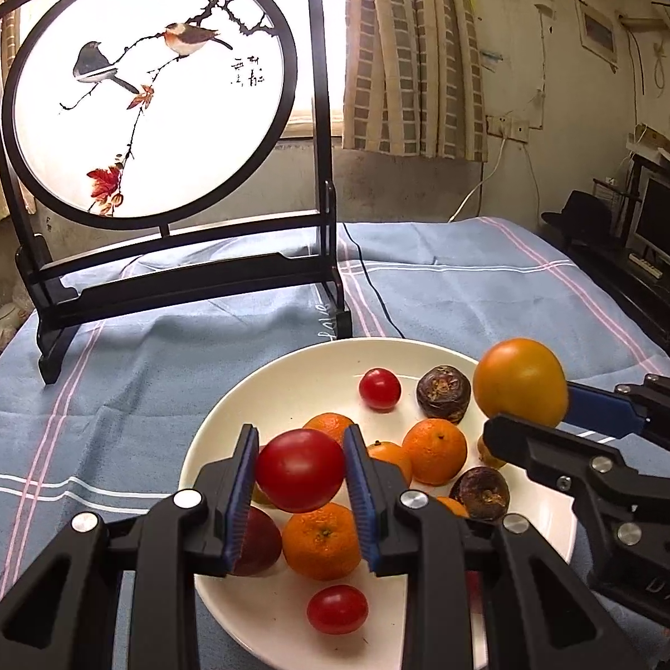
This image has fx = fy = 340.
If rows were numbered upward starting from the bottom edge, which of the orange @ (435,445) or the red tomato @ (339,609) would be in a higher-numbered row?
A: the red tomato
B: the orange
-> B
If a ripple spread out evenly in all directions from the camera, which object would it pass second, the red tomato @ (339,609) or the orange @ (435,445)?
A: the red tomato
B: the orange
-> B
In top-left-origin pixel coordinates, would checking whether the y of the red tomato @ (339,609) is below the y of the cherry tomato @ (380,387) numerically return true?
A: no
B: yes
-> A
